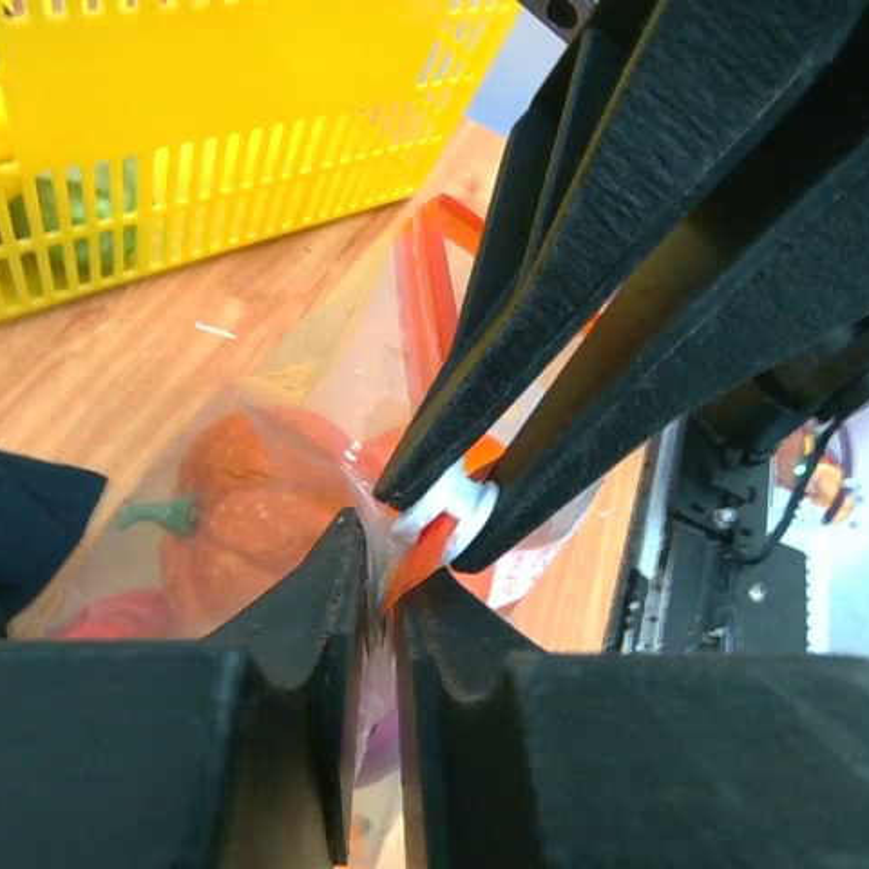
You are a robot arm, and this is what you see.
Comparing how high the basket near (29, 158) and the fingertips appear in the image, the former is higher.
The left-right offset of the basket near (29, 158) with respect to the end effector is 6.5 in left.
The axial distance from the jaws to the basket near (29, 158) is 8.6 in.
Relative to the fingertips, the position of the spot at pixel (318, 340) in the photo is higher.
